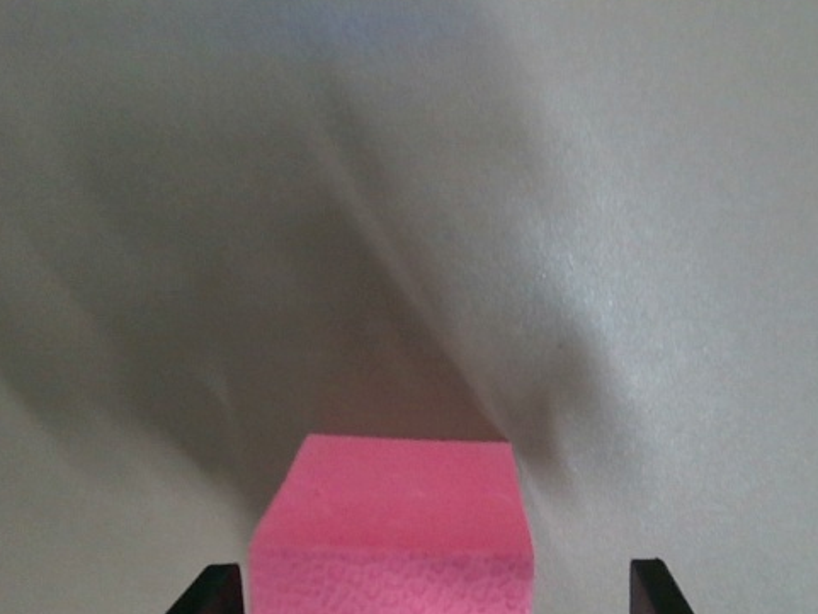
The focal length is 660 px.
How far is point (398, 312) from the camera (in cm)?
18.1
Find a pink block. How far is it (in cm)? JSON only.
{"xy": [393, 558], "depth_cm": 13.3}
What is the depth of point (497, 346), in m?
0.184
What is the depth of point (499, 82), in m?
0.169
